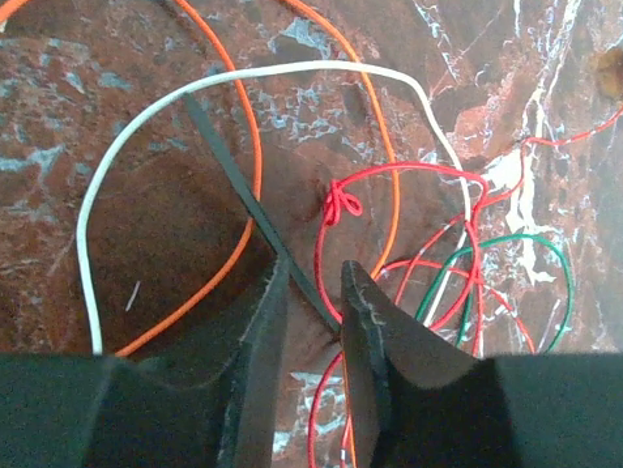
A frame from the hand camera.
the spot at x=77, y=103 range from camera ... 0.111 m
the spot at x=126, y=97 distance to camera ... 0.117 m
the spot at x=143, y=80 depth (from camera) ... 0.119 m
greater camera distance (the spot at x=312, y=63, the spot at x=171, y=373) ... the spot at x=312, y=63
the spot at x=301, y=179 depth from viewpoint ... 0.154 m
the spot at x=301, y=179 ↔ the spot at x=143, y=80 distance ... 0.054 m
